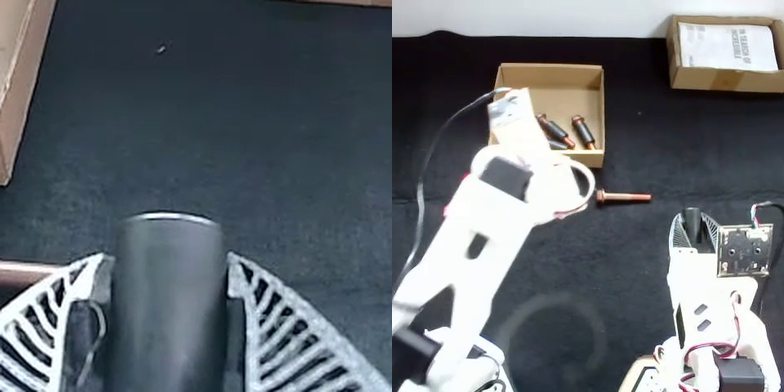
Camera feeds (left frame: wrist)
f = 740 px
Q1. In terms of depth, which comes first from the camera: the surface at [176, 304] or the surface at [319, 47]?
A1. surface at [176, 304]

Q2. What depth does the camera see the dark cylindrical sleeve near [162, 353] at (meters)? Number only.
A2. 0.120

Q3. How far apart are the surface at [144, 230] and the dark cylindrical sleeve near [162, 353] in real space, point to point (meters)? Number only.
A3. 0.021

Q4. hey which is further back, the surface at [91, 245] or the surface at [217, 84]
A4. surface at [217, 84]

